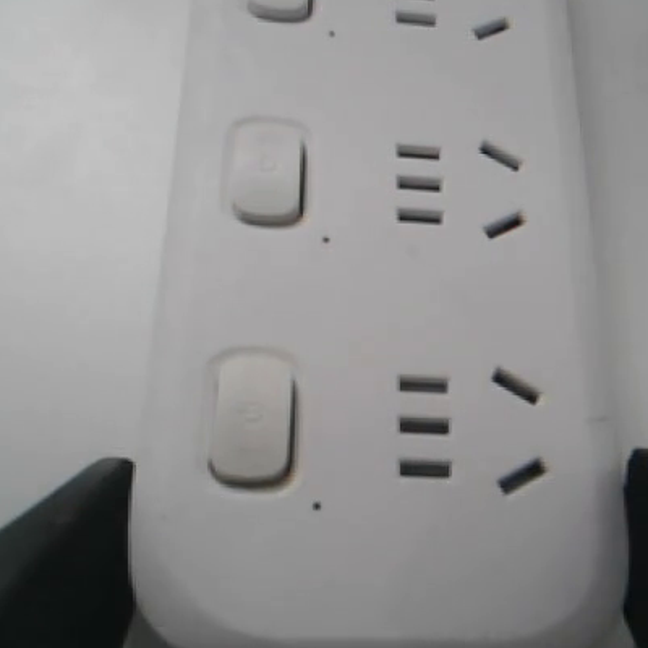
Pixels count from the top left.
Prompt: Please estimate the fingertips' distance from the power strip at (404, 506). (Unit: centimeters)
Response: 1.4 centimeters.

